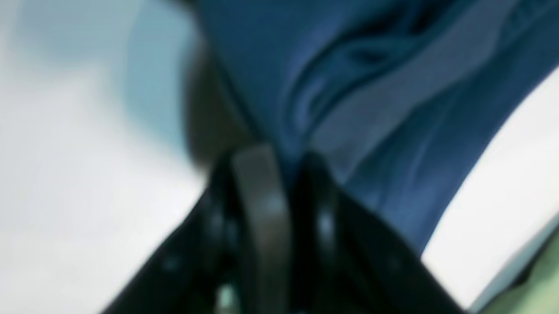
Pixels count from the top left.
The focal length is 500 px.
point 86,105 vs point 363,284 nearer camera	point 363,284
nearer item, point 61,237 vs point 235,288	point 235,288
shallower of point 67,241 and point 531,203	point 67,241
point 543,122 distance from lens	8.9 inches
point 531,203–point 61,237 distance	8.5 inches
